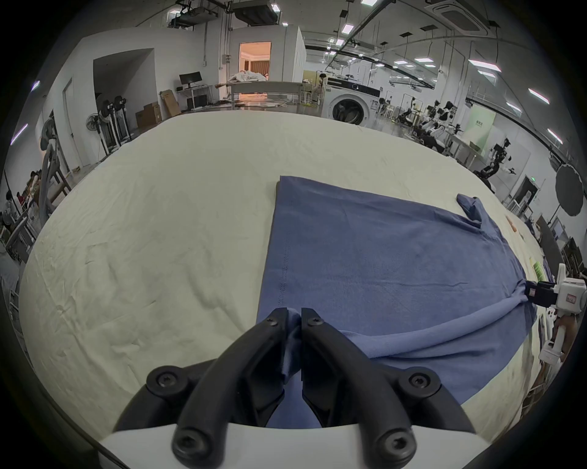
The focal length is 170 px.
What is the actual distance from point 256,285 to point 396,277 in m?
0.154

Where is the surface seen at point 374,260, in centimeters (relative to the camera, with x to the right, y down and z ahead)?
(9.3, 2.9, 18.5)

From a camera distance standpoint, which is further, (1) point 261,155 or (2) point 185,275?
(1) point 261,155

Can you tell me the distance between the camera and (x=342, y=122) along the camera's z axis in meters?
0.689

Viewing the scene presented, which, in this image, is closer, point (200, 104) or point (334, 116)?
point (334, 116)

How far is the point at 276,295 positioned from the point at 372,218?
16.5 cm

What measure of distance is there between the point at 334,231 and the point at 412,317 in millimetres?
136

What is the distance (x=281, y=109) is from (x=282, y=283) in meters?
5.045

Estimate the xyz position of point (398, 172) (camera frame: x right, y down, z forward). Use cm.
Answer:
(27.1, -16.3, 37.9)

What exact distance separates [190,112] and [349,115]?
4844mm

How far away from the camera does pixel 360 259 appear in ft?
0.607

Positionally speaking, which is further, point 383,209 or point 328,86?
point 328,86

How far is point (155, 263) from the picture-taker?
155mm

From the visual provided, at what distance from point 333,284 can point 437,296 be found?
0.469 ft

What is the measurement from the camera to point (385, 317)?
0.478 ft

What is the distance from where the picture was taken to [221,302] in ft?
0.470

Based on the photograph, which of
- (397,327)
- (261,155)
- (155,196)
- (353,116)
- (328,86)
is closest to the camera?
(397,327)

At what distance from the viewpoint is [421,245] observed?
0.669 feet

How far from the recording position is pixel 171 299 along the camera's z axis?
0.135m

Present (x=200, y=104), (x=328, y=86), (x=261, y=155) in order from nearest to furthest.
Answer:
1. (x=261, y=155)
2. (x=328, y=86)
3. (x=200, y=104)

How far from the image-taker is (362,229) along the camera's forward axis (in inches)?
8.28

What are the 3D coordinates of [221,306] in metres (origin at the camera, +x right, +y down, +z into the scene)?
(-0.067, 0.065, 0.141)

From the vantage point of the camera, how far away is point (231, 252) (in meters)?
0.180
